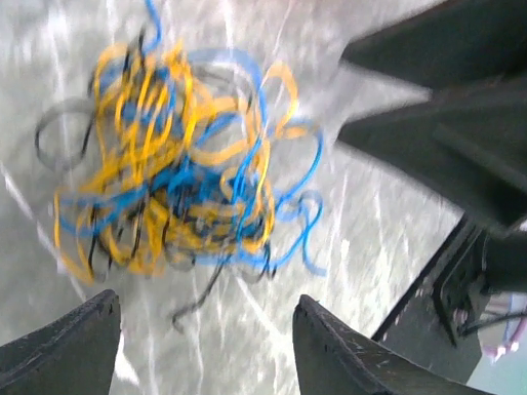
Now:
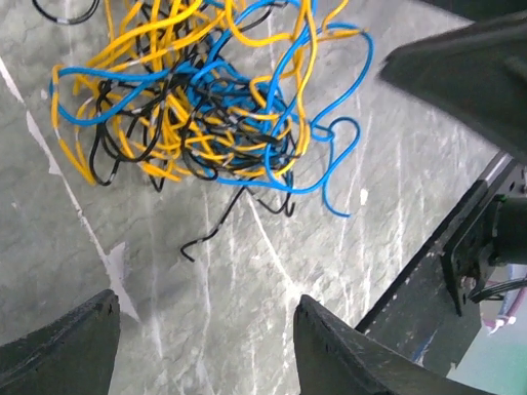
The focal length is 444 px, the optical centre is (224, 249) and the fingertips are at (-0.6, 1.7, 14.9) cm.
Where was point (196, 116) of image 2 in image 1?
[175, 213]
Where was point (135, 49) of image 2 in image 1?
[119, 177]
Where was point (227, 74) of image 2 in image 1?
[200, 173]
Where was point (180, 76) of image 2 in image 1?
[159, 185]
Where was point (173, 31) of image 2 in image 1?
[148, 158]
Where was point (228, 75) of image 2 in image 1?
[201, 173]
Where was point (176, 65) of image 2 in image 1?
[154, 177]
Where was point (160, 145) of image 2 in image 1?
[145, 243]
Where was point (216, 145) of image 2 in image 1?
[194, 231]
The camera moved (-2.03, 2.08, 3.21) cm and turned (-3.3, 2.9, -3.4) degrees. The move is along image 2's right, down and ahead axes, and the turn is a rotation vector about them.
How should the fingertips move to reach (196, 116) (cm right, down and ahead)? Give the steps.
Match in image 1: (175, 213)
Lens distortion: small
Corrected for the turn = (175, 213) rotated by (3.3, -2.9, 3.4) degrees = (155, 183)
Disparity in y = 183 - 116 = 67 px
Pixels from centre = 183 - 249 = -66 px
Depth = (focal length * move down - pixels from centre * move ahead) / disparity = (444 * 2.08 - (-66) * 3.21) / 67 = (923.52 - (-211.86)) / 67 = 1135.38 / 67 = 16.9 cm
Right of the camera = (x - centre x) * depth / focal length = (196 - 224) * 16.9 / 444 = -1.1 cm
Down from the camera = (y - centre y) * depth / focal length = (116 - 249) * 16.9 / 444 = -5.1 cm
Offset = (right, down, depth) - fingertips = (-1.1, -5.1, 16.9) - (-0.6, 1.7, 14.9) = (-0.5, -6.8, 2.0) cm
Between the fingers? no
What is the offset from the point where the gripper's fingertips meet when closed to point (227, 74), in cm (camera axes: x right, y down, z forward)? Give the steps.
Match in image 1: (200, 173)
Lens distortion: small
Corrected for the turn = (200, 173) rotated by (3.3, -2.9, 3.4) degrees = (182, 144)
Disparity in y = 144 - 74 = 70 px
Pixels from centre = 144 - 249 = -105 px
Depth = (focal length * move down - pixels from centre * move ahead) / disparity = (444 * 2.08 - (-105) * 3.21) / 70 = (923.52 - (-337.05)) / 70 = 1260.57 / 70 = 18.0 cm
Right of the camera = (x - centre x) * depth / focal length = (227 - 224) * 18.0 / 444 = 0.1 cm
Down from the camera = (y - centre y) * depth / focal length = (74 - 249) * 18.0 / 444 = -7.1 cm
Offset = (right, down, depth) - fingertips = (0.1, -7.1, 18.0) - (-0.6, 1.7, 14.9) = (0.7, -8.8, 3.1) cm
Between the fingers? no
